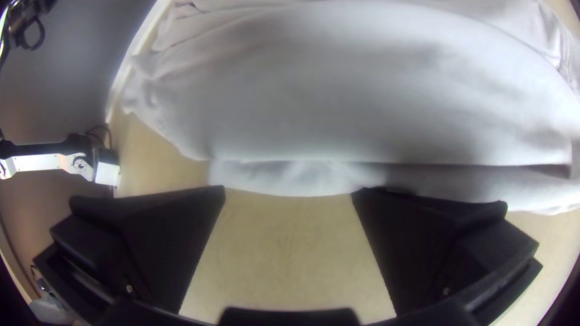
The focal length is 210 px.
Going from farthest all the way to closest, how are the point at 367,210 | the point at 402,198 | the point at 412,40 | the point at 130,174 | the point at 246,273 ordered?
1. the point at 130,174
2. the point at 246,273
3. the point at 412,40
4. the point at 367,210
5. the point at 402,198

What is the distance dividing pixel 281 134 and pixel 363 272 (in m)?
0.108

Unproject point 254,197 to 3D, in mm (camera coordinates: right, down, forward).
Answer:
(-27, 44, 150)

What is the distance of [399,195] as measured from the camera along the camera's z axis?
0.233ft

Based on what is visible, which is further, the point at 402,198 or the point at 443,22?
the point at 443,22

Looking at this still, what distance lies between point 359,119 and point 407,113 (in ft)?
0.099

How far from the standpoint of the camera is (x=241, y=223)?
0.151m

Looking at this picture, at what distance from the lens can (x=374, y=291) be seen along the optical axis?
9.4cm

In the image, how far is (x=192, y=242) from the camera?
2.81 inches

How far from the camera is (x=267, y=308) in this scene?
123 millimetres

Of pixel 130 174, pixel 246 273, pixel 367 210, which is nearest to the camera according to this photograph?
pixel 367 210

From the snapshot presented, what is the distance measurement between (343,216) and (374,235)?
0.122 ft

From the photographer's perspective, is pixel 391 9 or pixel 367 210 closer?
pixel 367 210

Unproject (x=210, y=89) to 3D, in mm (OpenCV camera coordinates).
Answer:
(-77, -47, 187)

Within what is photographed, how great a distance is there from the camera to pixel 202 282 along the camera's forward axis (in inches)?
6.29

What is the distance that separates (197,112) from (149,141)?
14.9 cm

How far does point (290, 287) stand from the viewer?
0.394 ft

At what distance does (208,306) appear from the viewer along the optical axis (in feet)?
0.497

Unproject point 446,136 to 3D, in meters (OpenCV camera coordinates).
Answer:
(0.089, -0.001, 0.094)

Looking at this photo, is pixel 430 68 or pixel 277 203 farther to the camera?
pixel 277 203

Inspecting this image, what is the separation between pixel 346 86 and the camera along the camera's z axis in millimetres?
130

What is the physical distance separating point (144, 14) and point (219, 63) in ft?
3.103

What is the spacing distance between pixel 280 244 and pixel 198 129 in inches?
4.85
